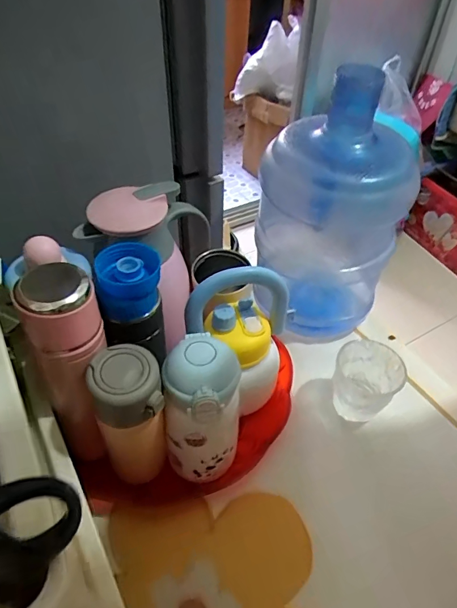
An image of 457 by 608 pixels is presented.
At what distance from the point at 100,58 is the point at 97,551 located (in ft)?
1.445

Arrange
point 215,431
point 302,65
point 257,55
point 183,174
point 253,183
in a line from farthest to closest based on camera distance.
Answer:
point 253,183 > point 257,55 > point 302,65 > point 183,174 > point 215,431

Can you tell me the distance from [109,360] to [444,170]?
1449 mm

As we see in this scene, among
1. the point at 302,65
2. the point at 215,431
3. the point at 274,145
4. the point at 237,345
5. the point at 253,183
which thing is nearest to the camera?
the point at 215,431

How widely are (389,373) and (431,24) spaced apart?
1.350 m

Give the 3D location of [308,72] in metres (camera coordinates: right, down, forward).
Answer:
(0.236, -0.684, 1.202)

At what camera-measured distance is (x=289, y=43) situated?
131.4cm

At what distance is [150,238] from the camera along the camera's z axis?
1.457 feet

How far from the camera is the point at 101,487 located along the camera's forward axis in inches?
17.51

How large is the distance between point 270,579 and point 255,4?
2.045 meters

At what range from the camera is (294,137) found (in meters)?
0.494

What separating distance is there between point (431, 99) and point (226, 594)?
1601mm

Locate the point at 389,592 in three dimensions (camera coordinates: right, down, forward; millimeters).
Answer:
(160, 287, 406)

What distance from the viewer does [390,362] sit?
512mm

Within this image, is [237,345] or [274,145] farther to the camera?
[274,145]

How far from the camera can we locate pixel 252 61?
141.6 centimetres

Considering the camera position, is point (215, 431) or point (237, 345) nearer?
point (215, 431)

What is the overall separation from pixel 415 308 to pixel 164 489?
3.533ft

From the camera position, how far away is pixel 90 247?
1.386ft

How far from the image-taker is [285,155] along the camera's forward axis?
0.502 m

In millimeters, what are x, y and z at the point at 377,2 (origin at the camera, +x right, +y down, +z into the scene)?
(437, -887, 1200)

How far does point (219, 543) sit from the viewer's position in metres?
0.437

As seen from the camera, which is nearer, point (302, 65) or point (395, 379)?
point (395, 379)
